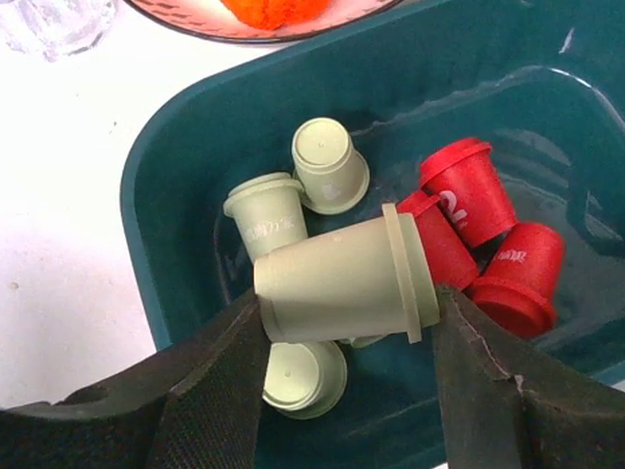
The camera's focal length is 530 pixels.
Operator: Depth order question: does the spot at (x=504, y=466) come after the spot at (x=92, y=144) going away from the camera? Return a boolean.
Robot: false
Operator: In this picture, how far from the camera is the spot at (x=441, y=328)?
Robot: approx. 5.1 inches
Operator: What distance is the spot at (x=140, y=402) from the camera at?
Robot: approx. 2.8 inches
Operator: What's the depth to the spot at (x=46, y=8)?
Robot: approx. 10.7 inches
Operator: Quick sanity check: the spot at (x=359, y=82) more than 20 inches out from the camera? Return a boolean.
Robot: false
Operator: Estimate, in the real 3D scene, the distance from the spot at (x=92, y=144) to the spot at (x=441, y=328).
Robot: approx. 8.7 inches
